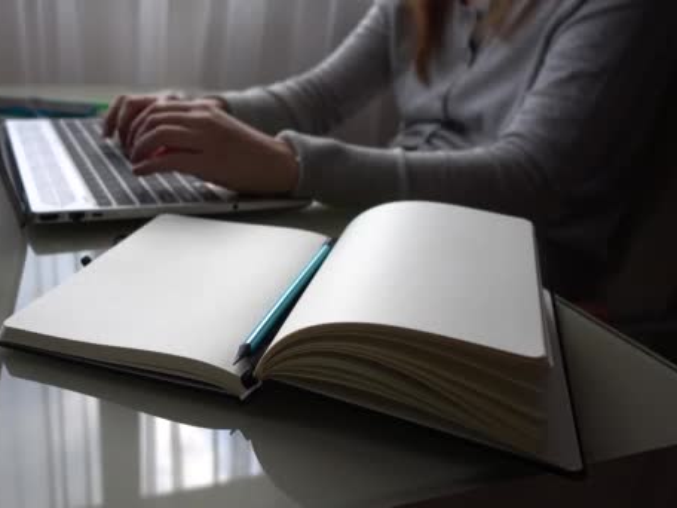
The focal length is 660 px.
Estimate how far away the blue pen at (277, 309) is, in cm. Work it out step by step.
Opposite edges: (334, 241), (234, 364)
Actual size across the line of sight ~ 9.5 cm
Size in pixels = sqrt((334 - 234)**2 + (364 - 241)**2) = 159 px
Distance = focal length * actual size / size in pixels = 660 * 9.5 / 159 = 39.4 cm
